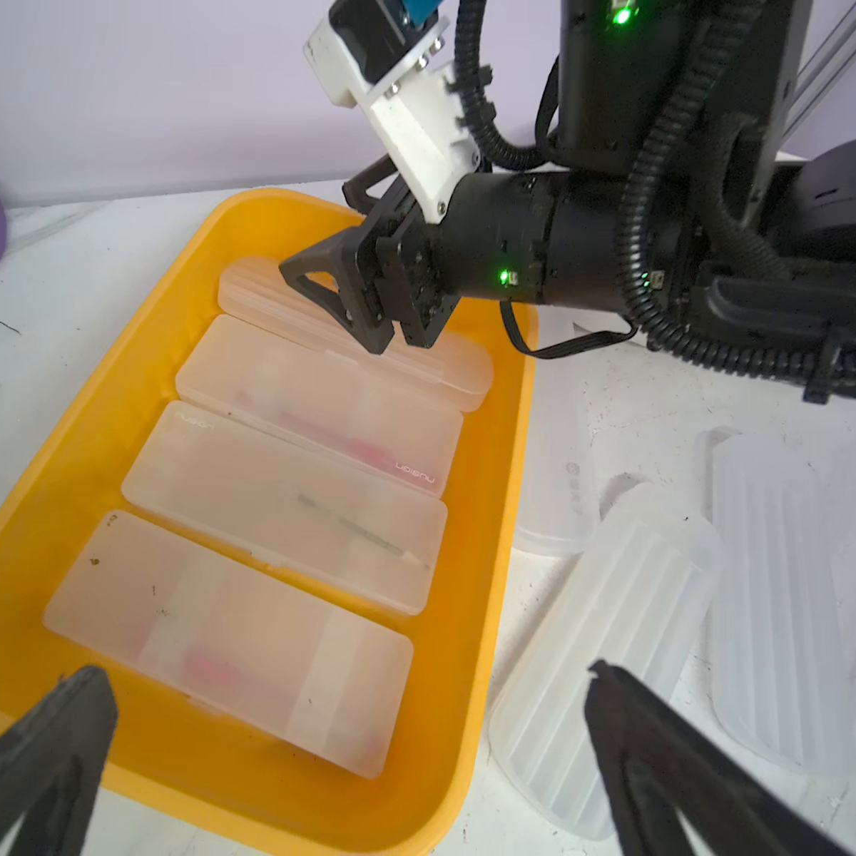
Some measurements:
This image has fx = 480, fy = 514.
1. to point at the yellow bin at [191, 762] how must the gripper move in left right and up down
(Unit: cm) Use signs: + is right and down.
(-7.6, +13.8)
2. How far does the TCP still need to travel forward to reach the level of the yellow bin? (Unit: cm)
6.6
